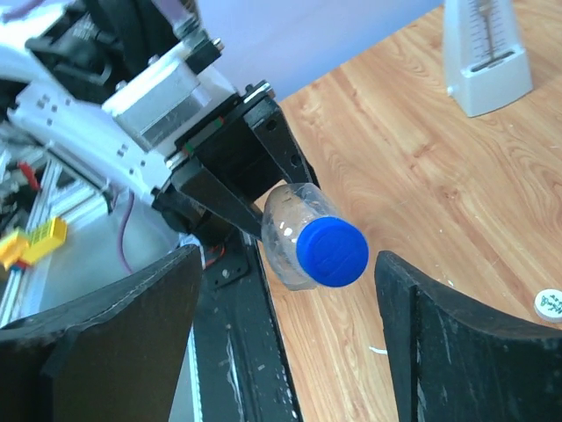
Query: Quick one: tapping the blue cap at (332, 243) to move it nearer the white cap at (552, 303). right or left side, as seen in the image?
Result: Left
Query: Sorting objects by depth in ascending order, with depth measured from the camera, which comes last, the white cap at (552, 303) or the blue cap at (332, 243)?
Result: The white cap
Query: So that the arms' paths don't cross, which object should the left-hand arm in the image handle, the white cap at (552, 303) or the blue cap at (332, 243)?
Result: The blue cap
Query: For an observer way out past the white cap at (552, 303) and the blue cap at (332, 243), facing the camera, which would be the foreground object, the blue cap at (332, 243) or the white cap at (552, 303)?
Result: The white cap
